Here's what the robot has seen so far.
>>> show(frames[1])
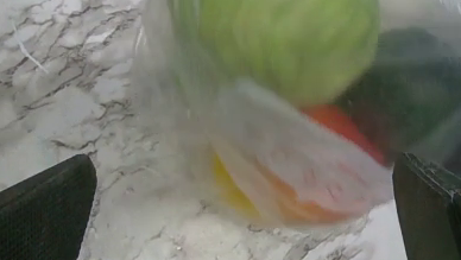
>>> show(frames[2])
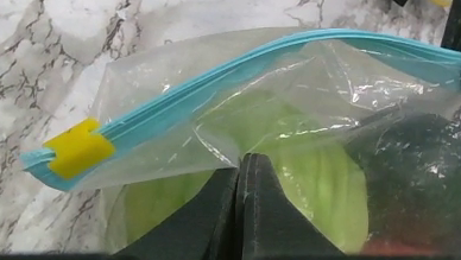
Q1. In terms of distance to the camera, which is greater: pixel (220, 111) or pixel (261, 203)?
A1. Looks like pixel (220, 111).

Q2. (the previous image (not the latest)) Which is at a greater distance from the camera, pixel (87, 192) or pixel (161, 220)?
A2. Farther: pixel (161, 220)

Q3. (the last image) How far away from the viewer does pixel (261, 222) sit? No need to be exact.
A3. The depth is 9 centimetres.

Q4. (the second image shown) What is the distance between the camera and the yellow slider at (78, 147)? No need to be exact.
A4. It's 13 centimetres away.

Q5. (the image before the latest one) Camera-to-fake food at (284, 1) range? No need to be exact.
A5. Somewhere near 16 centimetres.

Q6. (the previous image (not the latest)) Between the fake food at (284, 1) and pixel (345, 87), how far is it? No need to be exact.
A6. About 4 centimetres, straight-line.

